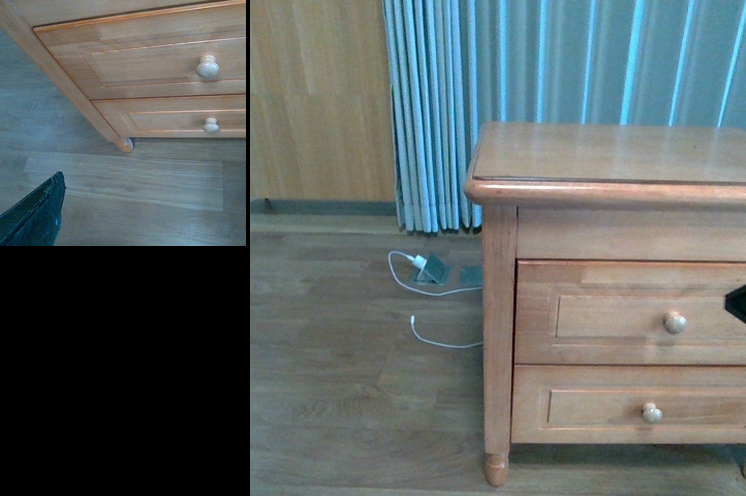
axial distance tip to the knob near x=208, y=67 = 18 centimeters.
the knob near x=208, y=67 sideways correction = Right 6 centimeters.
